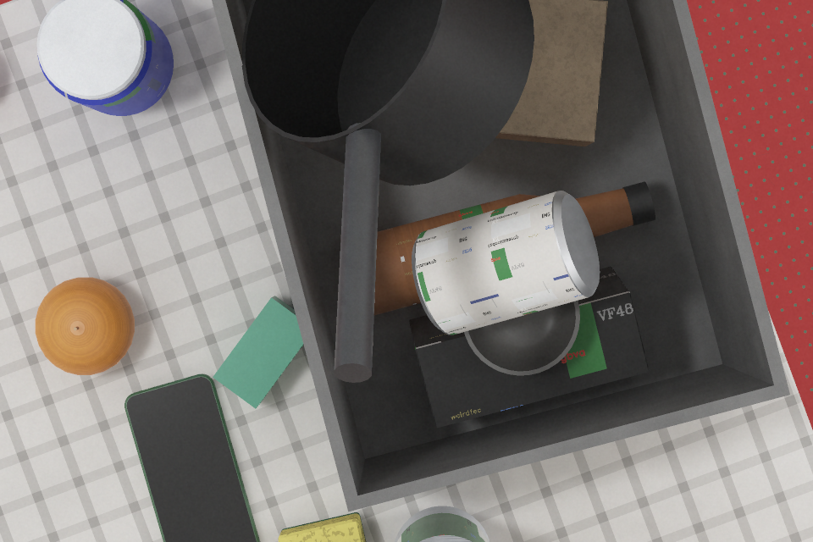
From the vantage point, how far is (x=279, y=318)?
1.495 m

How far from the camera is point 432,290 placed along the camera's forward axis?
1.344 m

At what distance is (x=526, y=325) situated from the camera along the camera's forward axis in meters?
1.429

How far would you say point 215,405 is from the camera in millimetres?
1531

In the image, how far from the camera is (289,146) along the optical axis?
153.2 centimetres

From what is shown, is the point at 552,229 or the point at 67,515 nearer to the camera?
the point at 552,229

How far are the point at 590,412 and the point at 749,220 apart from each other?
925mm

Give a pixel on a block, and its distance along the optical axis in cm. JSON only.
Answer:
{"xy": [262, 353], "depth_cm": 149.5}

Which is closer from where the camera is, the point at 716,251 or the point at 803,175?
the point at 716,251

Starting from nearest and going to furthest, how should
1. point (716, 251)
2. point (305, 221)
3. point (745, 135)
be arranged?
point (716, 251) → point (305, 221) → point (745, 135)

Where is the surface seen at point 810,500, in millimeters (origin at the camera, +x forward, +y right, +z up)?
(1539, 310, -176)

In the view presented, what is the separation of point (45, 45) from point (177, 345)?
274 mm

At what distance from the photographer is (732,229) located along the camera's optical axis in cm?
131.6

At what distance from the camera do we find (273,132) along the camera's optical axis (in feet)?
4.841

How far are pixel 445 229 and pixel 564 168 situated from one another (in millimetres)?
202

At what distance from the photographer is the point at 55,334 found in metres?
1.473

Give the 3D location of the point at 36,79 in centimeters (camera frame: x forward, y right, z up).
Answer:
(153.5, -28.2, 14.7)

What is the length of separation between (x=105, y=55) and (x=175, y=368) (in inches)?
10.82
